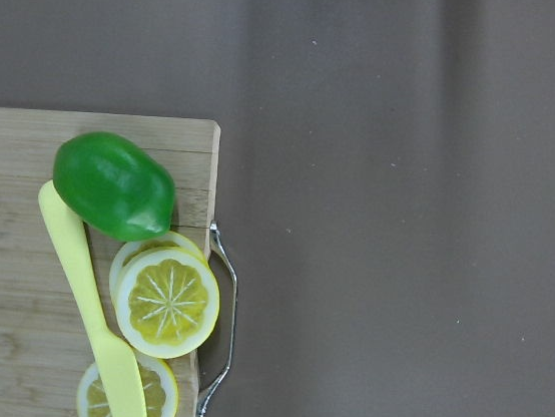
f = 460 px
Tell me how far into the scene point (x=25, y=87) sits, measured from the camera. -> 299 mm
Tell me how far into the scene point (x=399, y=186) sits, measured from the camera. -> 288 mm
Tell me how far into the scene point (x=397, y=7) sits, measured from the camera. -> 294 mm
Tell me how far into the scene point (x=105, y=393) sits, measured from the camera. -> 263 mm
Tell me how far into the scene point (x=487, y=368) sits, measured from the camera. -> 281 mm
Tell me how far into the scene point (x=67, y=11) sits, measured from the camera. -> 301 mm
